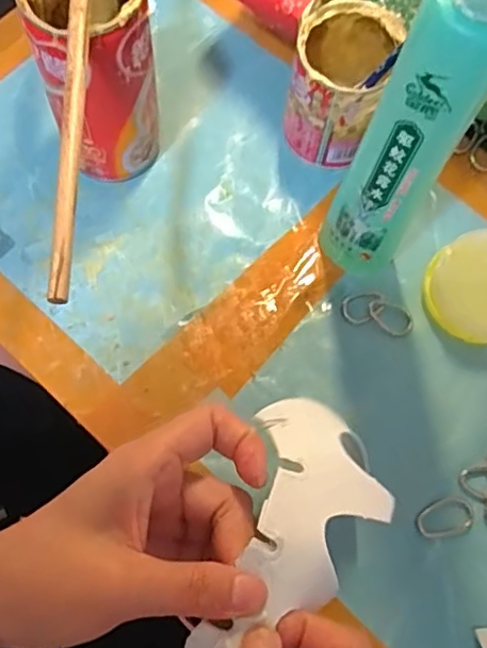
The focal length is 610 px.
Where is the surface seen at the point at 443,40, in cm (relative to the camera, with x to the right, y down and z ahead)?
(7.5, -10.6, 25.0)

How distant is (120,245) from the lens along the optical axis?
0.397m

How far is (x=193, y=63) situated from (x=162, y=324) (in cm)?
19.6

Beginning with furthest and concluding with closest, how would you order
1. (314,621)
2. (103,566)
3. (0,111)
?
(0,111)
(314,621)
(103,566)

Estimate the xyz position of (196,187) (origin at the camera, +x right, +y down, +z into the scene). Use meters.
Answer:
(-0.032, -0.089, 0.414)

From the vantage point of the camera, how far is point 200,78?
1.469 feet

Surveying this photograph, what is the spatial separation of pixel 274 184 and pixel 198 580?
282mm

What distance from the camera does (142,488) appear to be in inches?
8.67

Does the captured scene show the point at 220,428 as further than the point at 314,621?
Yes

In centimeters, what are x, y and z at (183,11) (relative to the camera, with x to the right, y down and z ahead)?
(-4.5, -22.6, 47.1)

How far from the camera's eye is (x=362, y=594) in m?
0.328

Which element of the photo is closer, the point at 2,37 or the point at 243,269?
the point at 243,269

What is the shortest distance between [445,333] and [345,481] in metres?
0.170

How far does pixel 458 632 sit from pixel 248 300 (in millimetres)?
227

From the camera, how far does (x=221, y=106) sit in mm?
439

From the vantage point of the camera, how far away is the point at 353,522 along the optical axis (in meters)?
0.342

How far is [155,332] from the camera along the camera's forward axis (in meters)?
0.381

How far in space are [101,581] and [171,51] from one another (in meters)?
0.381

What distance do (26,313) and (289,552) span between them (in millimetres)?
237

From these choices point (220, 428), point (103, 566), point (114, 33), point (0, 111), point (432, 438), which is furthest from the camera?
point (0, 111)

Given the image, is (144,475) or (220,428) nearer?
(144,475)

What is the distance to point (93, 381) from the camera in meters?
0.366

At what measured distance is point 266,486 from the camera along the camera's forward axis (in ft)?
0.802
